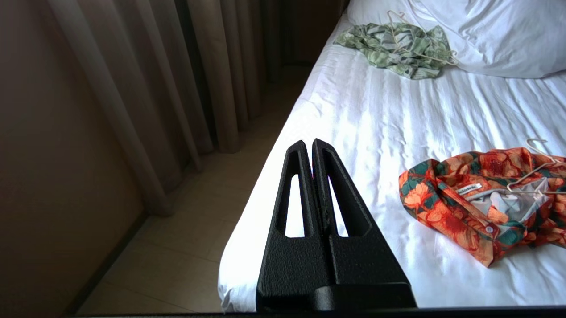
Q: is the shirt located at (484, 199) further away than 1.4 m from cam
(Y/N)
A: N
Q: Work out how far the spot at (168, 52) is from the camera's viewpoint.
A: About 1.053 m
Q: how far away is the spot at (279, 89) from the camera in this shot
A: About 2.062 m
